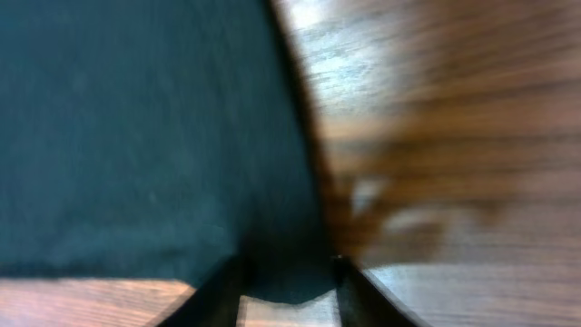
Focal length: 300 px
Q: Say how far the tool tip is from the black fabric at pixel 156,181.
A: About 0.055 m.
